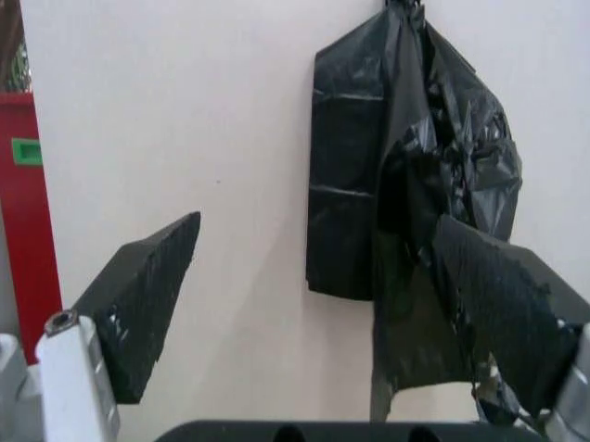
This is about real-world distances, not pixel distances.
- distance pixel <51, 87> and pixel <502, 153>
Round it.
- 65 cm
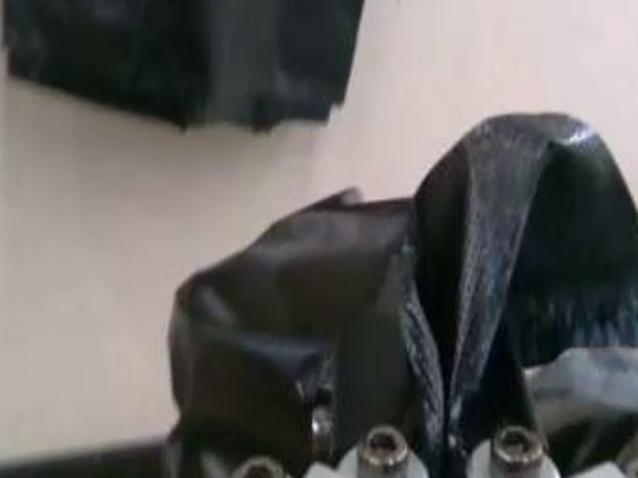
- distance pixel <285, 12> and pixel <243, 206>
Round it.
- 16 cm
